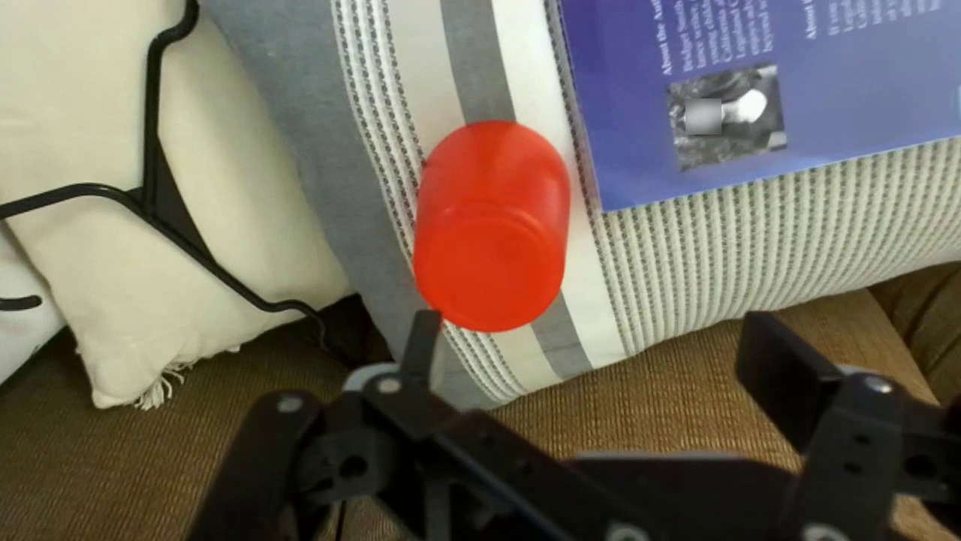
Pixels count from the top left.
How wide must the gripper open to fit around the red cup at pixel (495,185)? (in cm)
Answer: Approx. 5.7 cm.
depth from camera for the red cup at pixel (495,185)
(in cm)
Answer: Approx. 20.2 cm.
